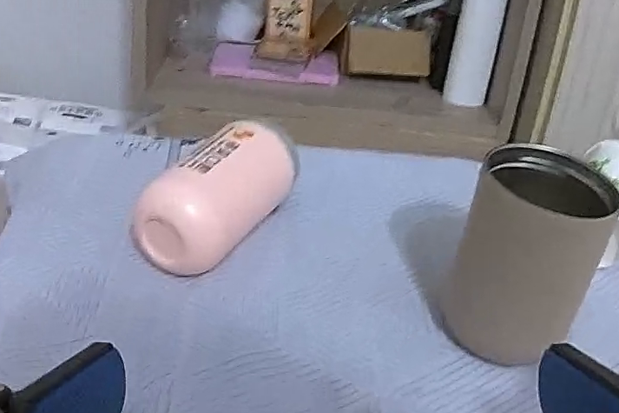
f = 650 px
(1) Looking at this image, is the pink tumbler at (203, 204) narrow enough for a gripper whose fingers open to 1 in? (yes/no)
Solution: No.
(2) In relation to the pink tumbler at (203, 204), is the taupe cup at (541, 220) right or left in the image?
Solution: Right.
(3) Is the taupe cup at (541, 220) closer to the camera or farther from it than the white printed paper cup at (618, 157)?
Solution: Closer.
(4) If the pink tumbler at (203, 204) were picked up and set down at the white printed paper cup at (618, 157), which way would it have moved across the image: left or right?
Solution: Right.
